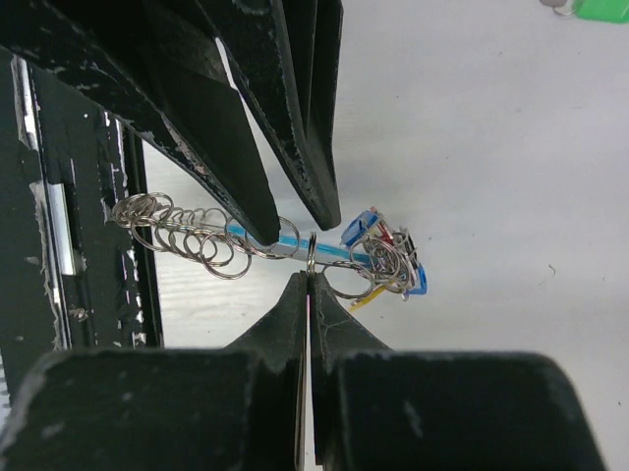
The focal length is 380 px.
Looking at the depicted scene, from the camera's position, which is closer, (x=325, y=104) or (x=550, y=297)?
(x=325, y=104)

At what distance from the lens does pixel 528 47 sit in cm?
27.5

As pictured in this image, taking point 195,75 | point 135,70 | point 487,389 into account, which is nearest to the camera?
point 487,389

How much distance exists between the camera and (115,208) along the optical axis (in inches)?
10.87

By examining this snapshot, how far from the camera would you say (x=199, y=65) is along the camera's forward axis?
4.62 inches

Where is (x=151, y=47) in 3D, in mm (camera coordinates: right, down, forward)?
(-42, -48, 97)

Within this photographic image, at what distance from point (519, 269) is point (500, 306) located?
3.2 cm

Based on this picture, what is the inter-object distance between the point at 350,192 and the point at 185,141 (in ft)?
0.63

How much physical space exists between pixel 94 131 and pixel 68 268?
10.5cm

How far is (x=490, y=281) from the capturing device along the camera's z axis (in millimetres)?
294

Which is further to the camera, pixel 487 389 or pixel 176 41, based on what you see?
pixel 176 41

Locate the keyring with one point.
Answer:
(188, 229)

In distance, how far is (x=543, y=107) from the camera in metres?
0.28

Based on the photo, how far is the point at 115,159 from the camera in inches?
11.10

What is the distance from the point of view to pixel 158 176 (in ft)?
0.94

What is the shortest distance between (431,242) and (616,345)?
0.560 feet

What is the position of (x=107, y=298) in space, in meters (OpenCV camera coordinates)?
(-0.159, 0.048, 0.293)

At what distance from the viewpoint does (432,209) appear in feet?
0.94
